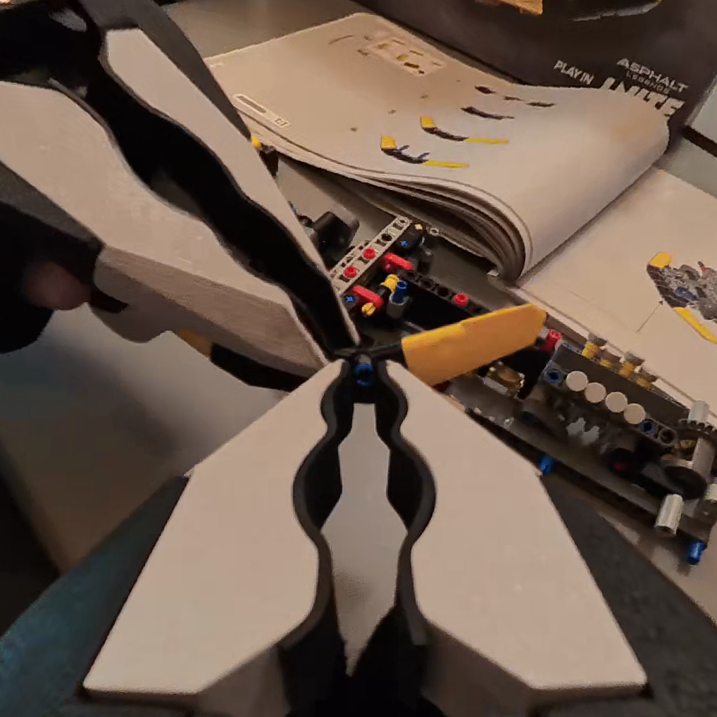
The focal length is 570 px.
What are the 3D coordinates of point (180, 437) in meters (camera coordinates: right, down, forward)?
(-0.068, 0.032, 0.219)

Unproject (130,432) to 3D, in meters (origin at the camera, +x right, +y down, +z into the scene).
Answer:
(-0.087, 0.030, 0.217)

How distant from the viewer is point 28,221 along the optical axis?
0.123 m

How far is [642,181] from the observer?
389mm

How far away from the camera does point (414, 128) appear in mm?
380

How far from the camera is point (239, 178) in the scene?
0.522 ft

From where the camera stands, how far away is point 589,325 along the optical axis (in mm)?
290

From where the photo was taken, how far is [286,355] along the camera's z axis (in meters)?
0.150

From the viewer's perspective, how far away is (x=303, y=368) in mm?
154

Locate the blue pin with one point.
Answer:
(362, 371)

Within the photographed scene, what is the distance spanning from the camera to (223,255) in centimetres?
14.3
